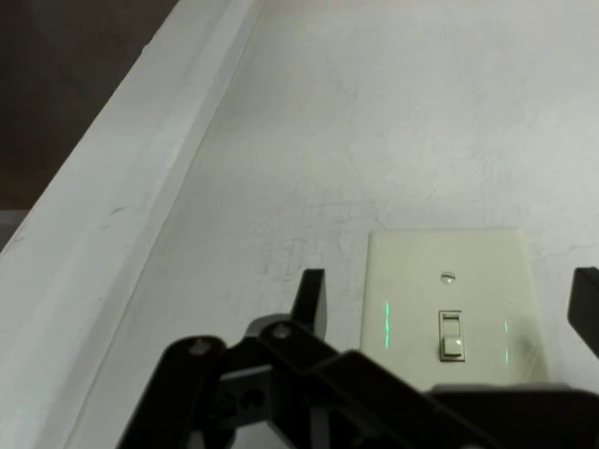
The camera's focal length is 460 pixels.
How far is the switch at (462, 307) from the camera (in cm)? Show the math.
True size ≈ 7.8 cm
Edge pixels: (362, 312), (535, 304)
Apparent size = √((535 - 362)² + (312 - 304)²) = 173 px
Distance = focal length · true size / apparent size = 460 · 7.8 / 173 = 20.7 cm
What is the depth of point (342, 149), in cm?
29.1
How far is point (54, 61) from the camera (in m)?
1.299
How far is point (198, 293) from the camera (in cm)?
23.7
